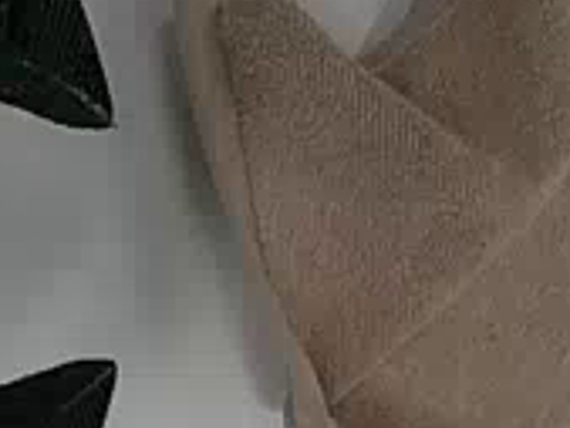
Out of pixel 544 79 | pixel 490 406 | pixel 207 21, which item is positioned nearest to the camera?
pixel 207 21

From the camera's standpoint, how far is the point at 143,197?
0.255 meters

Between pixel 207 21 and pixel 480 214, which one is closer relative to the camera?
pixel 207 21

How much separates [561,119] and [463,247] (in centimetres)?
6.2

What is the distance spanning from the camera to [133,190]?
253 millimetres

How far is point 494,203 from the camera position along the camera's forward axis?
0.276 meters

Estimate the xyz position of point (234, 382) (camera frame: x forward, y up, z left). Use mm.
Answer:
(275, -63, 18)

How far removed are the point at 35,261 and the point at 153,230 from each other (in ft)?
0.125

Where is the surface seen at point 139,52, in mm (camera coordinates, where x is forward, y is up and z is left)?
(248, 53, 46)

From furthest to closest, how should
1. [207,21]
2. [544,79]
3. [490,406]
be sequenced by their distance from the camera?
[490,406], [544,79], [207,21]

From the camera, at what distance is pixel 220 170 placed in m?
0.244

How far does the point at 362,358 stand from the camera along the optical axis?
0.276m

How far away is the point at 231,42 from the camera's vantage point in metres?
0.237

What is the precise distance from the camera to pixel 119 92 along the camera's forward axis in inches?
9.76

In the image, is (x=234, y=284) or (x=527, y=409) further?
(x=527, y=409)

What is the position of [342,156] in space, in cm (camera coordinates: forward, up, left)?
(25.7, 2.0, -2.1)

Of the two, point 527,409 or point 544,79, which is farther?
point 527,409

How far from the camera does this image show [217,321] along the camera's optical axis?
0.270 metres

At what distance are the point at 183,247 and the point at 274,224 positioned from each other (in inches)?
1.30

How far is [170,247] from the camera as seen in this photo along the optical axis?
261 millimetres

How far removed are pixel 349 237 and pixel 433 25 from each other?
85mm

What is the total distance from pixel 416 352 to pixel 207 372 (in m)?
0.086

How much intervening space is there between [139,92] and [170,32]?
0.023 meters
